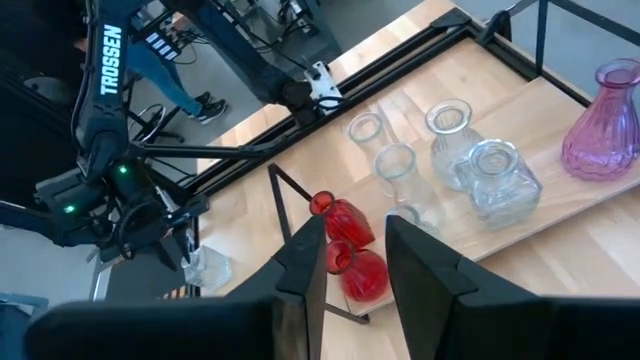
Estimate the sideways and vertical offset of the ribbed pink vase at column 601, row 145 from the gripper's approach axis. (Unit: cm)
Shift 29.1 cm right and 3.2 cm down.
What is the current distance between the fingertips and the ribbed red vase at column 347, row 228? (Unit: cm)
Something like 33.2 cm.
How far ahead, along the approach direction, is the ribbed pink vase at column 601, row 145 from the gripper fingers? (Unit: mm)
239 mm in the pointing direction.
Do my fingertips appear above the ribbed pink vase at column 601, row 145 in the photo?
No.
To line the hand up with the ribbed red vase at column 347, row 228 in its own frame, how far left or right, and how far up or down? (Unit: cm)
You'd move 2.7 cm right and 16.0 cm down.
